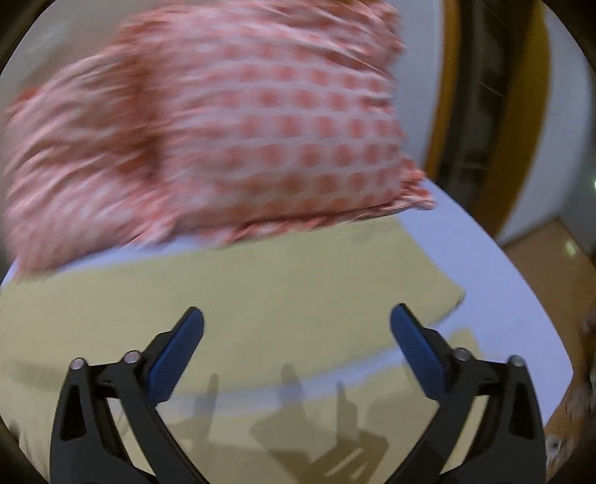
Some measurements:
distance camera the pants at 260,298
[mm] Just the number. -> 213
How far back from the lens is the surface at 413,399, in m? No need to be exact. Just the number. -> 0.14
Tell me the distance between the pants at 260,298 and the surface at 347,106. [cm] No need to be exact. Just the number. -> 24
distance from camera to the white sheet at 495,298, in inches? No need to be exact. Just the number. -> 8
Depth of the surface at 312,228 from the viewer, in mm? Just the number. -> 295
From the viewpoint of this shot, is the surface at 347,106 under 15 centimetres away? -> No.
